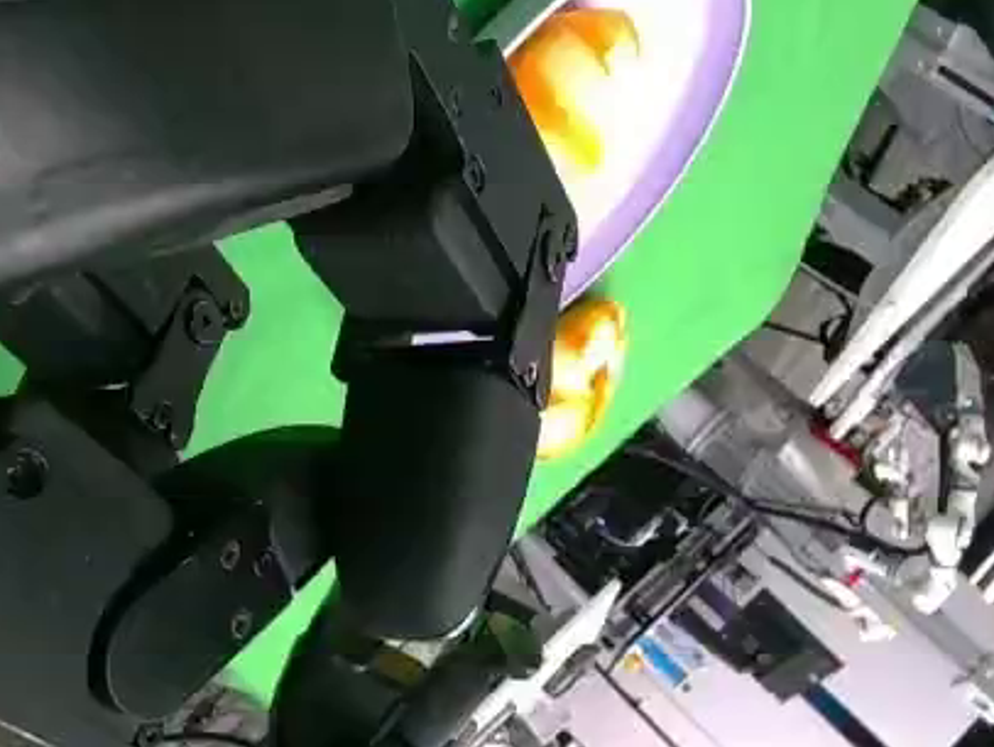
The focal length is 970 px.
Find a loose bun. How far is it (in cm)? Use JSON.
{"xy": [579, 378], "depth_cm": 55.8}
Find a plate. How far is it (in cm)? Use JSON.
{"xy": [691, 77], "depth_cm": 42.2}
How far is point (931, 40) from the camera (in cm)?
105.4
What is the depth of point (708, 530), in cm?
415.7
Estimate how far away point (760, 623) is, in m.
4.428
